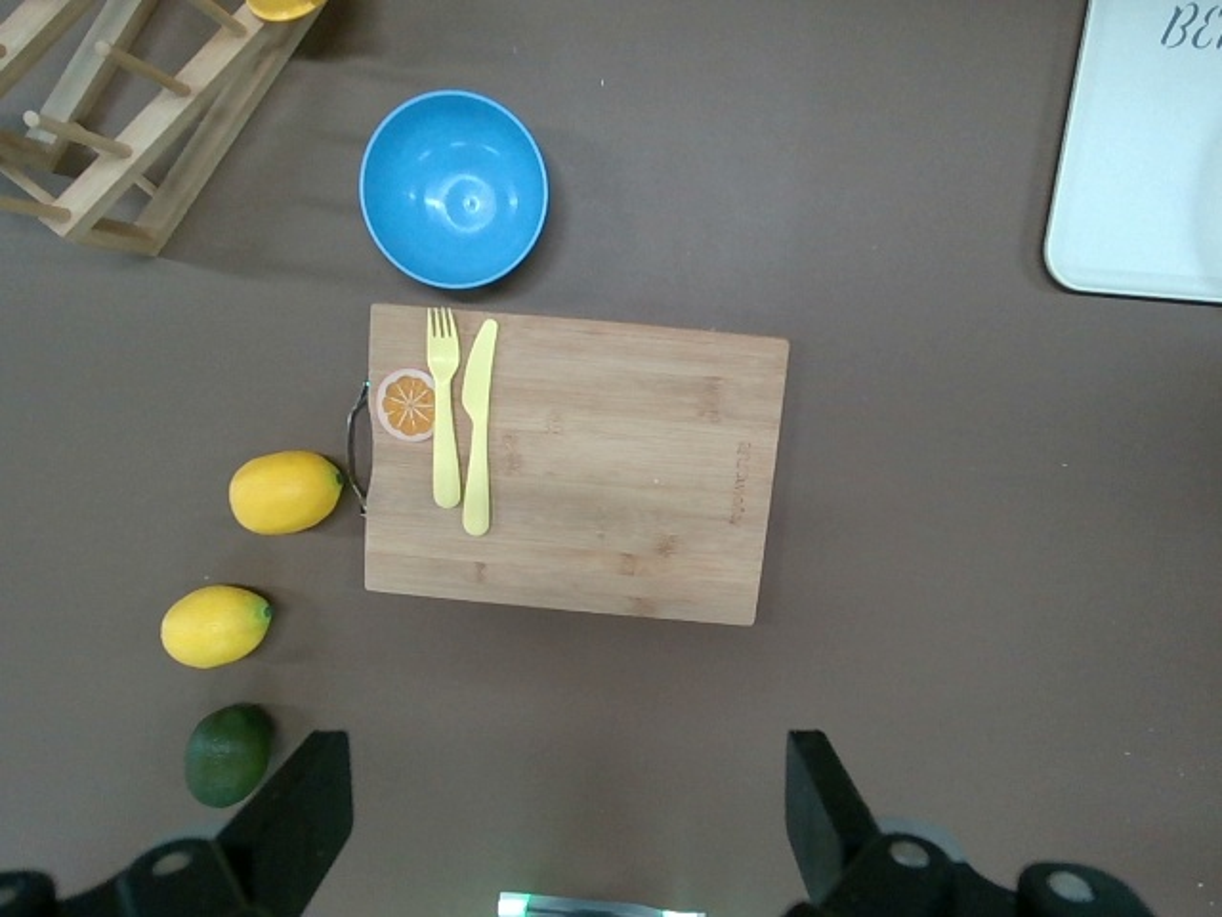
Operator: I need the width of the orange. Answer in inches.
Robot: 1.8
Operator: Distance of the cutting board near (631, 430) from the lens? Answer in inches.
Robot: 23.2
